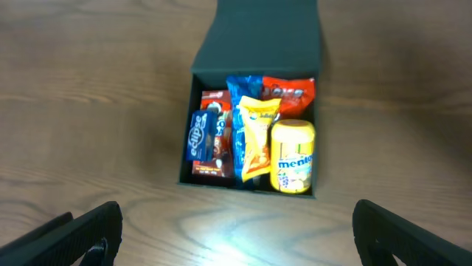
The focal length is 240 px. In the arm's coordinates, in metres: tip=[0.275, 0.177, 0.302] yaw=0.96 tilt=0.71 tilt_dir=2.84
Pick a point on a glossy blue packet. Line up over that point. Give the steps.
Glossy blue packet: pixel (202, 132)
Spot straight below the gripper: (282, 197)
Offset right in the image ≈ -0.110 m
Offset up in the image ≈ 0.095 m
Image right, in the arm's axes = (cos(yaw), sin(yaw)) = (cos(0.96), sin(0.96)) = (0.574, 0.819)
Image up, in the arm's axes = (-sin(yaw), cos(yaw)) = (-0.819, 0.574)
Move = offset right × image right + offset up × image up = -0.110 × (0.574, 0.819) + 0.095 × (-0.819, 0.574) = (-0.141, -0.036) m
Target = tip + move = (0.275, 0.177) + (-0.141, -0.036) = (0.134, 0.141) m
Length of the move = √((-0.141)² + (-0.036)²) = 0.146 m
Already lined up (within 0.02 m)? 0.146 ≥ 0.02, so no
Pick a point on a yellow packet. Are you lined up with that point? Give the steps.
Yellow packet: pixel (258, 110)
Spot straight below the gripper: (282, 197)
Offset right in the image ≈ -0.022 m
Offset up in the image ≈ 0.119 m
Image right, in the arm's axes = (cos(yaw), sin(yaw)) = (cos(0.96), sin(0.96)) = (0.574, 0.819)
Image up, in the arm's axes = (-sin(yaw), cos(yaw)) = (-0.819, 0.574)
Move = offset right × image right + offset up × image up = -0.022 × (0.574, 0.819) + 0.119 × (-0.819, 0.574) = (-0.110, 0.050) m
Target = tip + move = (0.275, 0.177) + (-0.110, 0.050) = (0.165, 0.227) m
Length of the move = √((-0.110)² + 0.050²) = 0.121 m
Lined up (within 0.02 m)? 0.121 ≥ 0.02, so no
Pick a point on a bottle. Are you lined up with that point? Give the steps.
Bottle: pixel (292, 147)
Spot straight below the gripper: (282, 197)
Offset right in the image ≈ 0.021 m
Offset up in the image ≈ 0.067 m
Image right, in the arm's axes = (cos(yaw), sin(yaw)) = (cos(0.96), sin(0.96)) = (0.574, 0.819)
Image up, in the arm's axes = (-sin(yaw), cos(yaw)) = (-0.819, 0.574)
Move = offset right × image right + offset up × image up = 0.021 × (0.574, 0.819) + 0.067 × (-0.819, 0.574) = (-0.043, 0.056) m
Target = tip + move = (0.275, 0.177) + (-0.043, 0.056) = (0.232, 0.233) m
Length of the move = √((-0.043)² + 0.056²) = 0.071 m
Lined up (within 0.02 m)? 0.071 ≥ 0.02, so no
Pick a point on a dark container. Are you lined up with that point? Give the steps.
Dark container: pixel (262, 41)
Spot straight below the gripper: (282, 197)
Offset right in the image ≈ -0.019 m
Offset up in the image ≈ 0.256 m
Image right, in the arm's axes = (cos(yaw), sin(yaw)) = (cos(0.96), sin(0.96)) = (0.574, 0.819)
Image up, in the arm's axes = (-sin(yaw), cos(yaw)) = (-0.819, 0.574)
Move = offset right × image right + offset up × image up = -0.019 × (0.574, 0.819) + 0.256 × (-0.819, 0.574) = (-0.221, 0.131) m
Target = tip + move = (0.275, 0.177) + (-0.221, 0.131) = (0.054, 0.308) m
Length of the move = √((-0.221)² + 0.131²) = 0.257 m
Lined up (within 0.02 m)? 0.257 ≥ 0.02, so no
